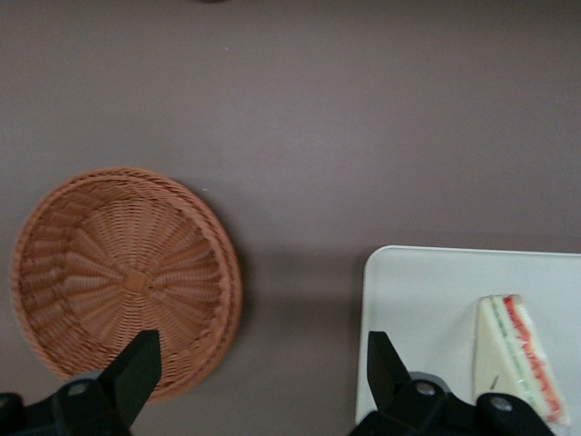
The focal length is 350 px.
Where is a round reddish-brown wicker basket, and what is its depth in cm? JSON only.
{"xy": [122, 253], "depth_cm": 46.2}
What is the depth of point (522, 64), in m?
0.42
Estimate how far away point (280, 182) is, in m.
0.46
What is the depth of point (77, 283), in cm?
47.3
